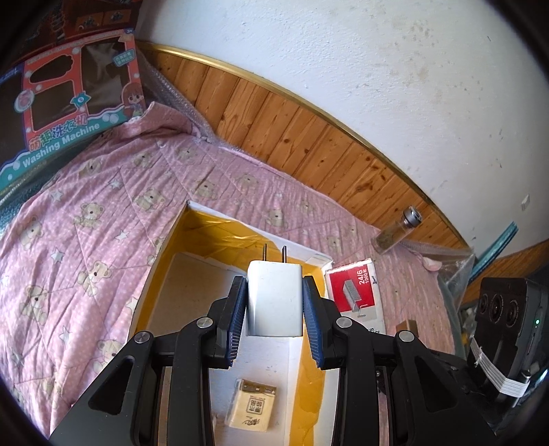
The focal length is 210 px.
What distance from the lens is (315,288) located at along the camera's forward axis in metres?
0.107

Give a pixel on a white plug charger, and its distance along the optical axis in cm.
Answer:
[275,298], 10.8 cm

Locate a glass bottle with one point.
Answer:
(395,233)

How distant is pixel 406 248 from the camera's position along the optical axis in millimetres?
795

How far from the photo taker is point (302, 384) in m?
0.235

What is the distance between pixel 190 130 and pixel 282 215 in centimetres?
36.8

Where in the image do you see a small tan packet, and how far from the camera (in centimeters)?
[252, 408], 19.7 centimeters

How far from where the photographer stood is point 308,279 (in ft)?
0.376

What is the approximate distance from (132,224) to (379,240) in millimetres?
685

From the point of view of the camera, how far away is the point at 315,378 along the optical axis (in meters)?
0.220

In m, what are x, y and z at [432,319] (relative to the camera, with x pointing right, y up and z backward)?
(0.601, -0.345, -0.568)

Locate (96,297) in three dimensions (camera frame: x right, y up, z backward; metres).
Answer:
(-0.234, -0.094, -0.200)

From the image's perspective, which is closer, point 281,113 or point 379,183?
point 281,113

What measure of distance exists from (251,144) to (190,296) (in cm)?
46.7

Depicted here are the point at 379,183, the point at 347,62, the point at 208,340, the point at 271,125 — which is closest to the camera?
the point at 208,340

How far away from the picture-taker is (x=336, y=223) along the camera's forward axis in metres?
0.610

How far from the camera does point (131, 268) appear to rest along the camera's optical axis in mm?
260

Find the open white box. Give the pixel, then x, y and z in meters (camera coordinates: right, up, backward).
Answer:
[192,213], at (-0.099, 0.018, -0.252)

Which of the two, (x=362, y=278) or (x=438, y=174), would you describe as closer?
(x=362, y=278)

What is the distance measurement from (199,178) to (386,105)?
537mm

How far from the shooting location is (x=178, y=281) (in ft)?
0.945
